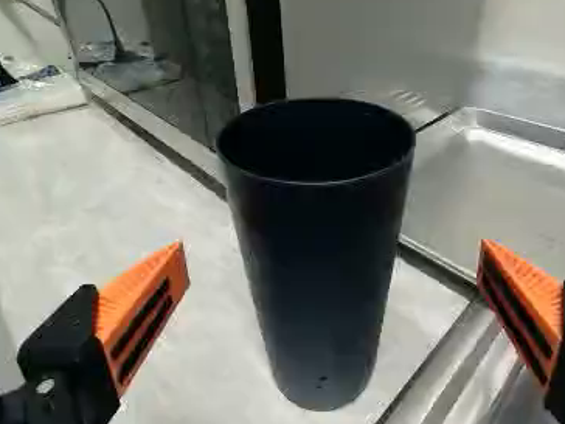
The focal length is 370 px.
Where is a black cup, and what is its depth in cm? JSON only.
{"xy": [320, 166], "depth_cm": 22.4}
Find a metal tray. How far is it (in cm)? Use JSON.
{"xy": [540, 190], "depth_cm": 43.2}
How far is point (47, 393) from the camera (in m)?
0.10
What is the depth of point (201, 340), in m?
0.27
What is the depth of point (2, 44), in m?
0.65
